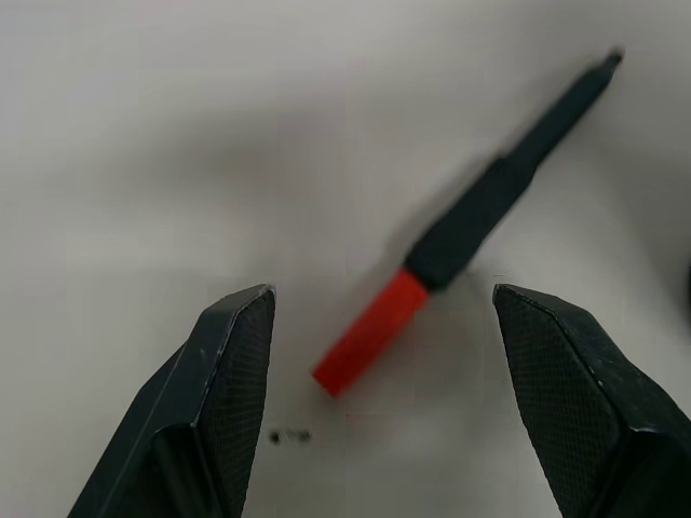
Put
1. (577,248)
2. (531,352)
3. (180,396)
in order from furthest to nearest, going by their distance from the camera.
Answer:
(577,248) > (531,352) > (180,396)

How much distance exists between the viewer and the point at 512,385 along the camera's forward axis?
0.092 meters

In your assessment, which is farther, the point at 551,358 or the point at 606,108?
the point at 606,108

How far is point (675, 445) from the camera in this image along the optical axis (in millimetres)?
54

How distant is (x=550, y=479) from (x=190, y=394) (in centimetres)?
6.1

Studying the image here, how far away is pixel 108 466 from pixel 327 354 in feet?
0.175

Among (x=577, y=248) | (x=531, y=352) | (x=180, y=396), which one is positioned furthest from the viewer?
(x=577, y=248)

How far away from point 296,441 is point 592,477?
0.056m

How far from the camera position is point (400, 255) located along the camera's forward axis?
111 millimetres

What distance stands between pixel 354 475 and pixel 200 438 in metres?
0.040

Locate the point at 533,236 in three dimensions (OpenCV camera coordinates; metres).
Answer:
(0.047, -0.006, 0.108)

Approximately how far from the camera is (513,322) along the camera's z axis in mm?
95

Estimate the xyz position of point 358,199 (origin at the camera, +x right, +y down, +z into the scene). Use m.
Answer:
(0.003, -0.017, 0.120)

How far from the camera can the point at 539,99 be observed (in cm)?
12.7

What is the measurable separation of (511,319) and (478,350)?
0.033 ft

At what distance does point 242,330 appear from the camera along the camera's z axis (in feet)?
0.260

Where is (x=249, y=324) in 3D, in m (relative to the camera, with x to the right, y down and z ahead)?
(-0.019, 0.013, 0.086)

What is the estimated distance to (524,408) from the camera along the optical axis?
0.083 meters

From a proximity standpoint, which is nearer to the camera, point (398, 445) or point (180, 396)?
point (180, 396)

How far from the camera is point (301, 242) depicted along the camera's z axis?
0.116m

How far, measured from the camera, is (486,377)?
3.70 inches
